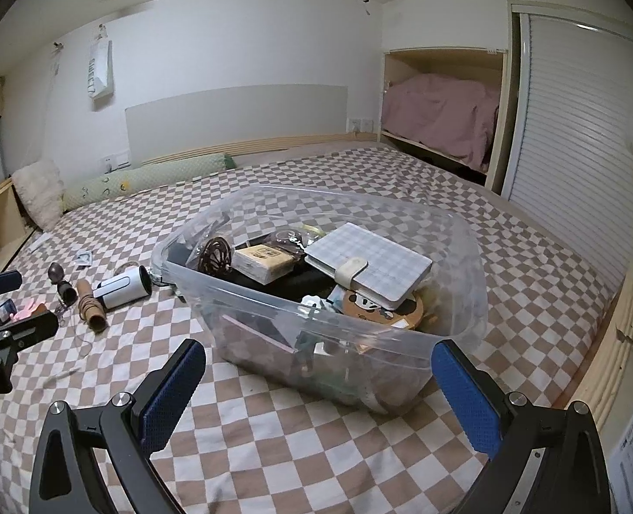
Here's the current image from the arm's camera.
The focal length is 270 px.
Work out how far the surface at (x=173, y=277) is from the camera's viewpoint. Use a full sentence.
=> The camera is separated from the surface at (x=173, y=277) by 262 mm.
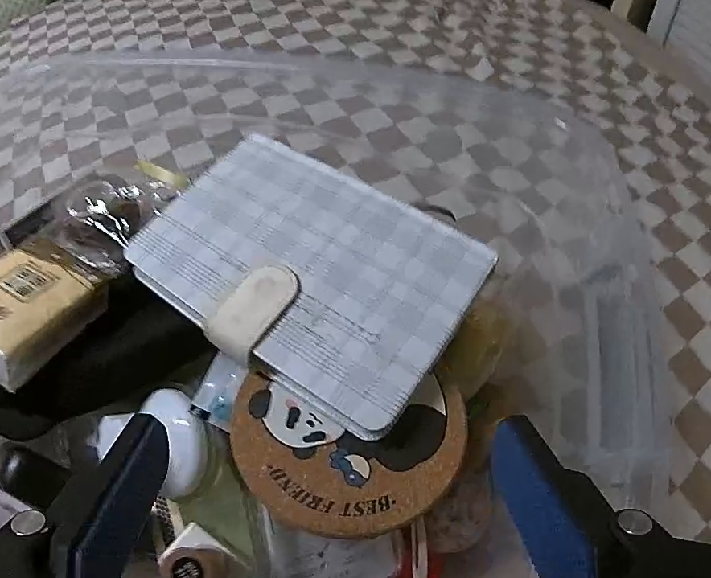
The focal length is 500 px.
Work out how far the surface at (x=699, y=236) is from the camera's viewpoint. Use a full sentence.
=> The camera is separated from the surface at (x=699, y=236) by 435 mm.
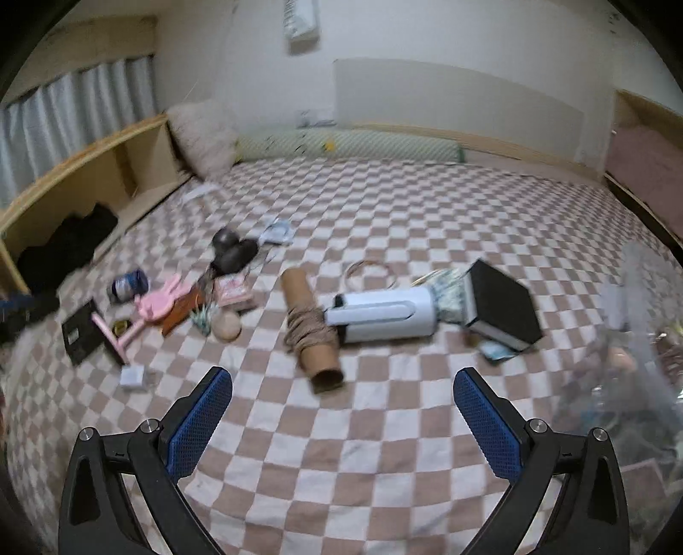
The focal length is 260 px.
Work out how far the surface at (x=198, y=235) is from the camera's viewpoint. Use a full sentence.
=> The camera is separated from the surface at (x=198, y=235) by 552 mm.
